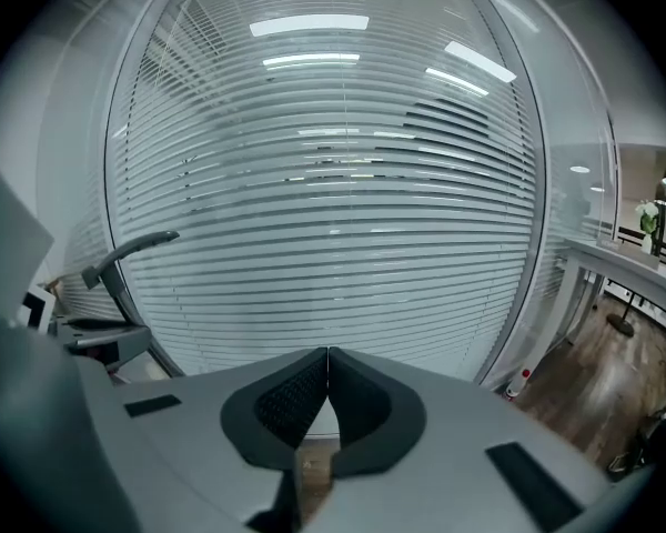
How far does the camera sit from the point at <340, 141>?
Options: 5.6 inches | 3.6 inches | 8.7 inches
8.7 inches
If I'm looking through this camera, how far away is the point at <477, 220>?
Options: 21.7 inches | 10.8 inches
10.8 inches
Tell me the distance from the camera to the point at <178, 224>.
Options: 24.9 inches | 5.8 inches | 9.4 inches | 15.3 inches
9.4 inches
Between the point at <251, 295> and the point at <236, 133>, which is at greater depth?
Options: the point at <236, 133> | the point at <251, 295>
the point at <251, 295>
